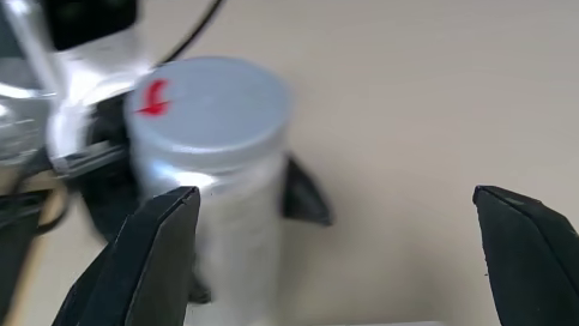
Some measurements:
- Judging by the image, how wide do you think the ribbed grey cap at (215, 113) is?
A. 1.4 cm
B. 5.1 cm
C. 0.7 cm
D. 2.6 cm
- B
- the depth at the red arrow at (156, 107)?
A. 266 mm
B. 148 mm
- B
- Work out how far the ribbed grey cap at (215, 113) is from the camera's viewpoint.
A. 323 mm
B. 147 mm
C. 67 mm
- B
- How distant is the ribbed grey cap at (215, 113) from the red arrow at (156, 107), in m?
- 0.019 m
